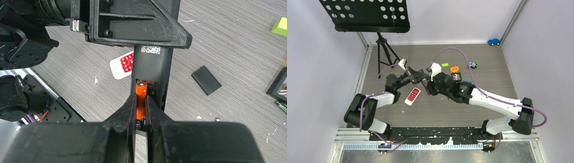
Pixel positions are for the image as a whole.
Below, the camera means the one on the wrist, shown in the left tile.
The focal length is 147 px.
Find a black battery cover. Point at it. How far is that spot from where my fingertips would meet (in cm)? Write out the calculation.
Where the fingertips would meet: pixel (141, 98), depth ≈ 14.9 cm
Black battery cover: pixel (206, 80), depth ≈ 34.0 cm
Forward = object depth − fingertip depth = 34.0 − 14.9 = 19.1 cm
Right of the fingertips ≈ 14.8 cm
Down from the fingertips ≈ -2.1 cm
Straight-line distance = √(forward² + right² + down²) = √(19.1² + 14.8² + (-2.1)²) = 24.3 cm
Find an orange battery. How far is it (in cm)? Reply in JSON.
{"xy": [141, 91], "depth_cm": 13.1}
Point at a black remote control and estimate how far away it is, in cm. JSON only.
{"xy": [150, 64], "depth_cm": 14.0}
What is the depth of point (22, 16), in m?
0.177
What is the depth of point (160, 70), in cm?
13.8
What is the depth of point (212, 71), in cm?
34.7
